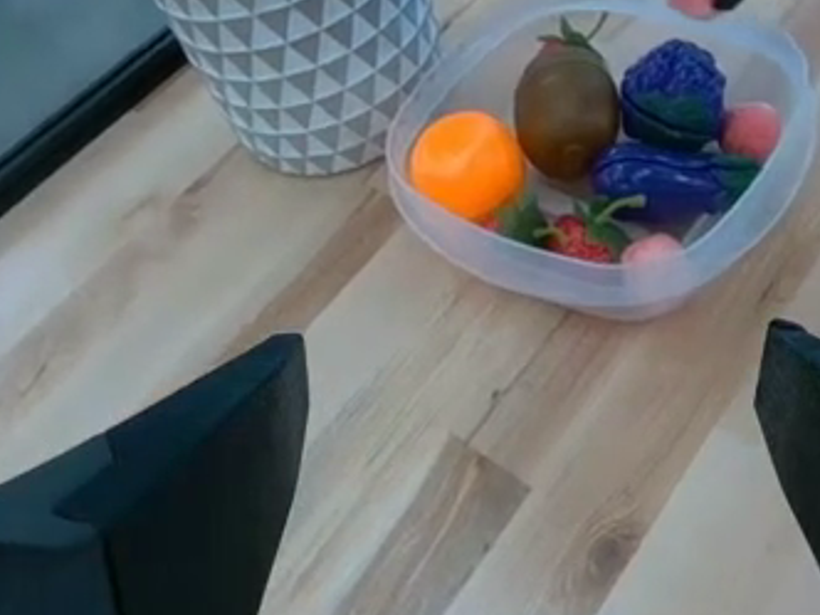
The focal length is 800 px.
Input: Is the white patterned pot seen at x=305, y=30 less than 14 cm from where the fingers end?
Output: no
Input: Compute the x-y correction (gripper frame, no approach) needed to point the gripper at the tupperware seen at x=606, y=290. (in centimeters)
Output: 4.7 right and 7.0 down
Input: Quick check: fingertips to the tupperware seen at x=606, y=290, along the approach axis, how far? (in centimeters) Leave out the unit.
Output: 17.7
